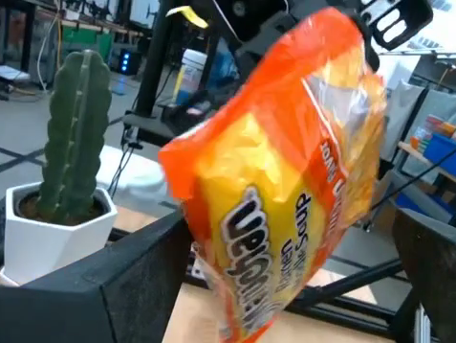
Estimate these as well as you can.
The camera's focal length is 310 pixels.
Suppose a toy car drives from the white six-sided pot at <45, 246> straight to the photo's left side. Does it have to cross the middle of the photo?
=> no
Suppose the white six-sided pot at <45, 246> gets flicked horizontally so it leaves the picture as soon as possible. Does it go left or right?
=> left
